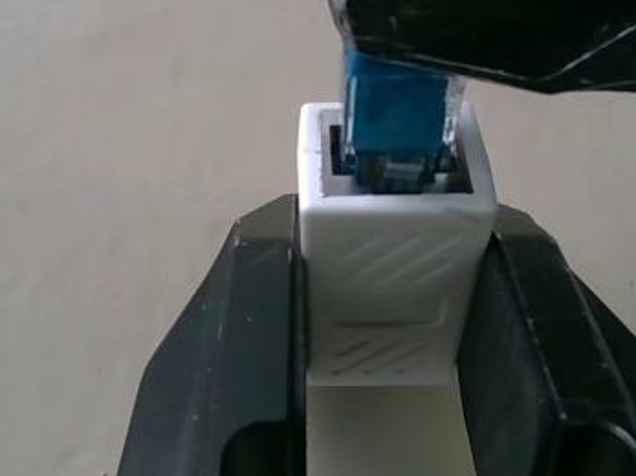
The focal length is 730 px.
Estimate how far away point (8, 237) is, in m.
0.107
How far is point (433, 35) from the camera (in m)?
0.062
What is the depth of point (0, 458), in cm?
9.4
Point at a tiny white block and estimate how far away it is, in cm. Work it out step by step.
Position in the image: (391, 260)
Endpoints: (301, 244), (486, 244)
Size in pixels = 486 − 301 = 185 px
True size ≈ 2.0 cm
Depth = focal length × true size / size in pixels = 730 × 2.0 / 185 = 7.9 cm
